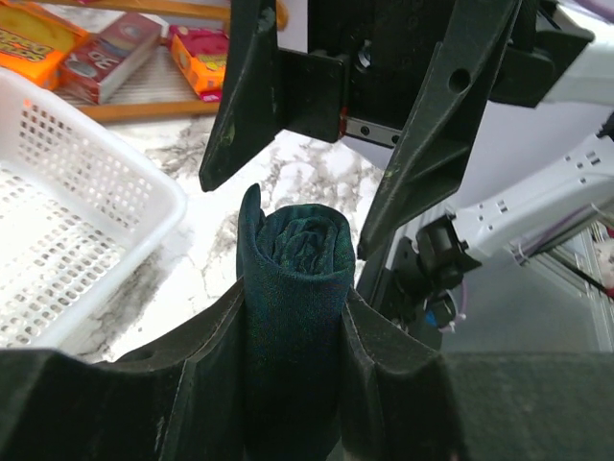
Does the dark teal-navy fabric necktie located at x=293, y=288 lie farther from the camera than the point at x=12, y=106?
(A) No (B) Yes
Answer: A
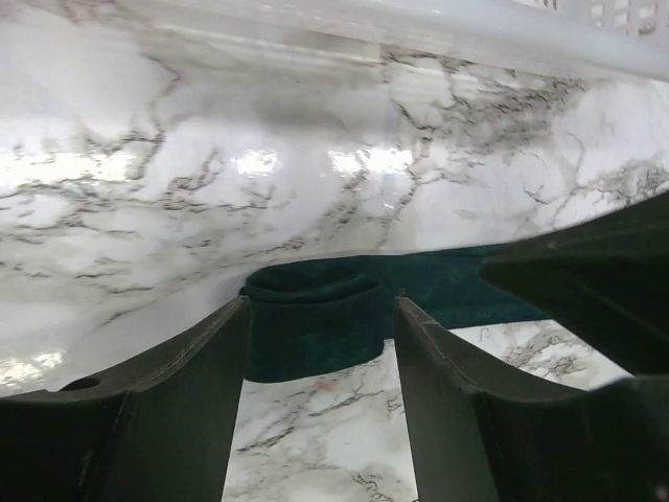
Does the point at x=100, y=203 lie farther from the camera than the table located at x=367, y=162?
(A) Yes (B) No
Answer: B
